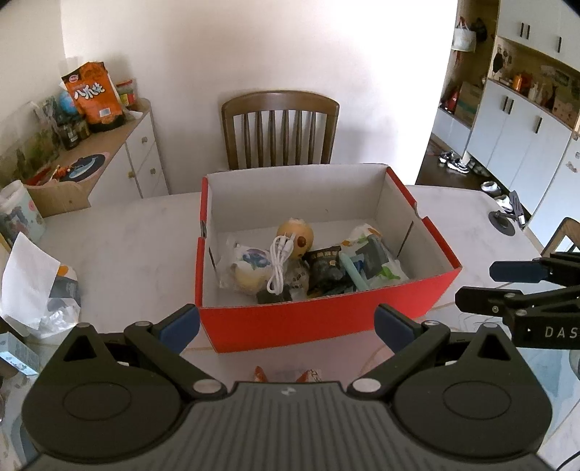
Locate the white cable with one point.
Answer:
(279, 260)

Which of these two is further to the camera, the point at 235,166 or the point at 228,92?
the point at 235,166

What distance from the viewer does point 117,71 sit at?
0.73m

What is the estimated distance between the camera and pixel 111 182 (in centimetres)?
59.2

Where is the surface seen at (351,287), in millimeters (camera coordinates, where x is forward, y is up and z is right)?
(321, -56, 77)

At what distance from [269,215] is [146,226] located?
0.732 ft

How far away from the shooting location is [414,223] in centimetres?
33.6

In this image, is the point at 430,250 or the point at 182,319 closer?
the point at 182,319

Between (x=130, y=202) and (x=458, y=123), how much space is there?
9.352ft

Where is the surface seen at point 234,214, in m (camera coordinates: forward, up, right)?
(0.405, 0.041, -0.080)

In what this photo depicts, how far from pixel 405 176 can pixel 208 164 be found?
1.01 m

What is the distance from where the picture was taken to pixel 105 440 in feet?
0.11

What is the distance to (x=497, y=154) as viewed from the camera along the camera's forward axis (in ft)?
5.73

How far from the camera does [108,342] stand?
0.08 m

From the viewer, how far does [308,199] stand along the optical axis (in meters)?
0.41

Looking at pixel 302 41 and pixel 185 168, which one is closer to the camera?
pixel 302 41

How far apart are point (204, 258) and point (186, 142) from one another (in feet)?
3.09

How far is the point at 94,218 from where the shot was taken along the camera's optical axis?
0.45m
